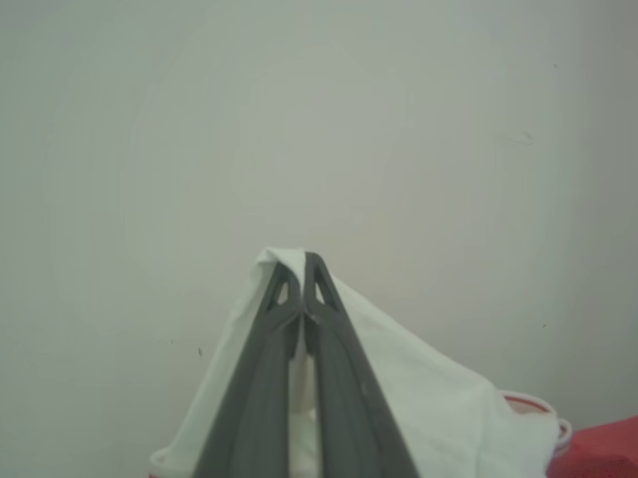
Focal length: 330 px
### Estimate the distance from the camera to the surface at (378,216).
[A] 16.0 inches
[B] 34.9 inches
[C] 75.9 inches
A

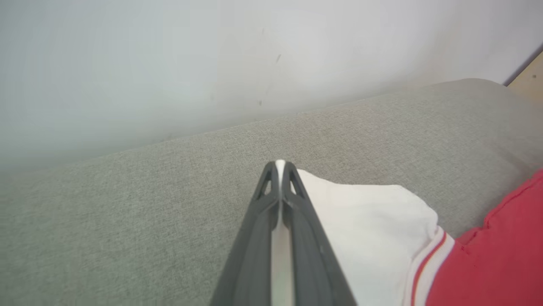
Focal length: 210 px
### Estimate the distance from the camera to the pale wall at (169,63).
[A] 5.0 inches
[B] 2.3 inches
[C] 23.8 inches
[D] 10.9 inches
D

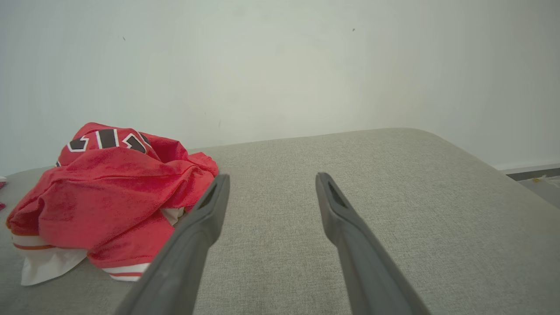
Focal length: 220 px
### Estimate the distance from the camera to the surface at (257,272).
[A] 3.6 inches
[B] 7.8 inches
B

